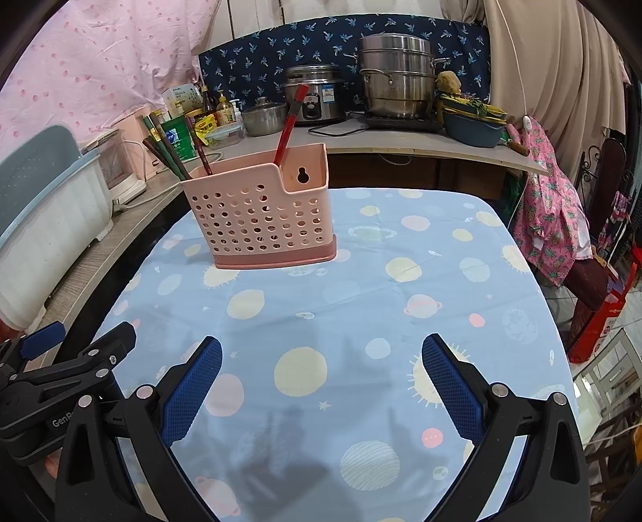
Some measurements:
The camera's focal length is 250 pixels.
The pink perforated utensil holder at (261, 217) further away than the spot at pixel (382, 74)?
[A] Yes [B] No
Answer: B
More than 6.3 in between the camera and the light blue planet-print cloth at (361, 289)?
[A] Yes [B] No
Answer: A
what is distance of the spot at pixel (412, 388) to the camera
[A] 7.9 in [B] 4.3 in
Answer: A
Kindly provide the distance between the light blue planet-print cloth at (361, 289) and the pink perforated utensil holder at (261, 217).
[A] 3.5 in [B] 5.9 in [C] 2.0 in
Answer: B
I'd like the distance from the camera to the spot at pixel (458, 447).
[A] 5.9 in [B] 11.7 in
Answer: A
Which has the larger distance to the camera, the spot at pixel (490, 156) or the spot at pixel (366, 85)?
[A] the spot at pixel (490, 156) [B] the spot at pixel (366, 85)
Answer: B
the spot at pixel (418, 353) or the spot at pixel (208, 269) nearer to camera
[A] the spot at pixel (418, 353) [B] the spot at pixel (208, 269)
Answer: A
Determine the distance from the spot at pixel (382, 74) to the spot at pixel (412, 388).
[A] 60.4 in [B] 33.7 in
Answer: B
